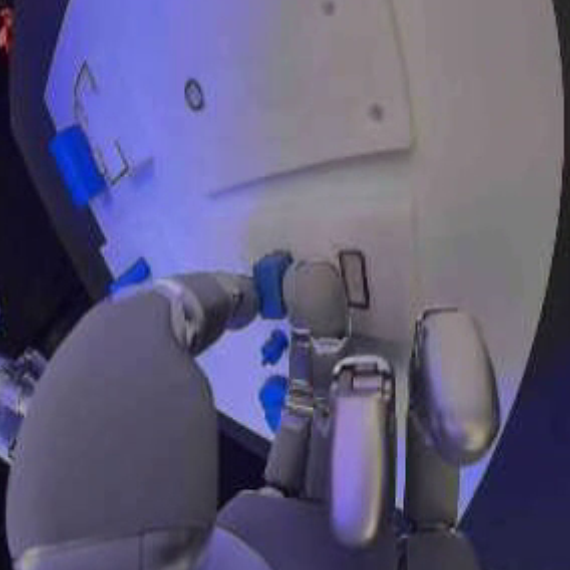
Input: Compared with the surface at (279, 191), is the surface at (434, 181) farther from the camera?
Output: no
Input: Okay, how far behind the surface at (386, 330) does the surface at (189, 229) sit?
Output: about 0.055 m
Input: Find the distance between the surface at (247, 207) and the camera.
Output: about 0.141 m
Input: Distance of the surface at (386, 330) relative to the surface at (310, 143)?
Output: about 0.073 m
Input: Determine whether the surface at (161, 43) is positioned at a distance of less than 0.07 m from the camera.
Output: no
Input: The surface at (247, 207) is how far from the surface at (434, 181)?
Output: about 0.089 m
